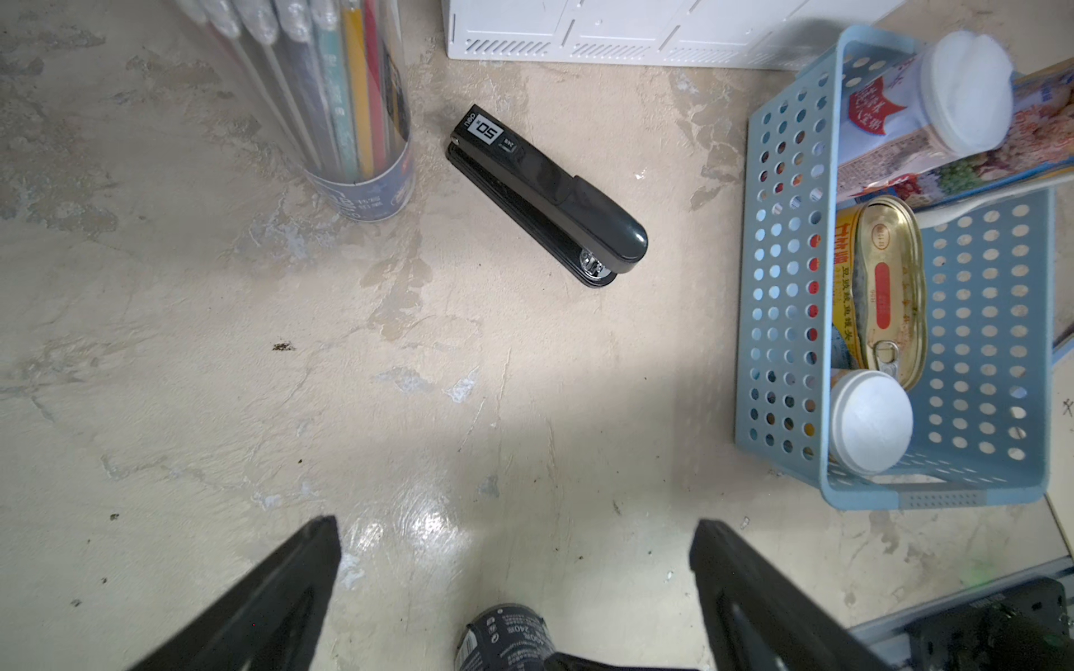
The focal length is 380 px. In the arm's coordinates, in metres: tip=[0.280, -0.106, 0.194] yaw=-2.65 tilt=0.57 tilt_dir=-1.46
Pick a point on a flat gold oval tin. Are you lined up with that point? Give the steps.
Flat gold oval tin: pixel (887, 291)
Spot straight below the gripper: (462, 414)
Gap right in the image: about 0.338 m
Gap up in the image: about 0.088 m
Image right, in the arm's axes = (cos(yaw), sin(yaw)) = (cos(-2.65), sin(-2.65)) = (-0.882, -0.472)
Image up, in the arm's axes = (-sin(yaw), cos(yaw)) = (0.472, -0.882)
Move = gap right * image right + gap up * image up = 0.338 * (-0.882, -0.472) + 0.088 * (0.472, -0.882) = (-0.257, -0.237) m
Target = tip + move = (0.280, -0.106) + (-0.257, -0.237) = (0.023, -0.343) m
Length of the move = sqrt((-0.257)^2 + (-0.237)^2) = 0.350 m
Lined up (within 0.02 m)? 0.350 >= 0.02, so no
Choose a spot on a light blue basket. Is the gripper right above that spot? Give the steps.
Light blue basket: pixel (774, 291)
Spot straight below the gripper: (462, 414)
Gap right in the image: about 0.233 m
Gap up in the image: about 0.085 m
Image right, in the arm's axes = (cos(yaw), sin(yaw)) = (cos(-2.65), sin(-2.65)) = (-0.882, -0.472)
Image up, in the arm's axes = (-sin(yaw), cos(yaw)) = (0.472, -0.882)
Move = gap right * image right + gap up * image up = 0.233 * (-0.882, -0.472) + 0.085 * (0.472, -0.882) = (-0.165, -0.185) m
Target = tip + move = (0.280, -0.106) + (-0.165, -0.185) = (0.115, -0.291) m
Length of the move = sqrt((-0.165)^2 + (-0.185)^2) = 0.248 m
Lined up (within 0.02 m)? 0.248 >= 0.02, so no
